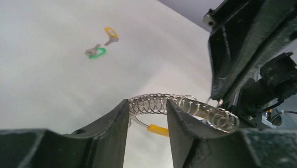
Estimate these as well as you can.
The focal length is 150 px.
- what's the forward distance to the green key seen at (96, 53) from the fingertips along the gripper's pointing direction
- 23 cm
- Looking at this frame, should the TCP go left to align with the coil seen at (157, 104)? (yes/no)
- no
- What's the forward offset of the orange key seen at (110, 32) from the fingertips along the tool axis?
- 33 cm
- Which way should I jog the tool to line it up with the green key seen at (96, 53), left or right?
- left
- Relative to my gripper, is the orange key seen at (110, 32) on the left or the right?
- left
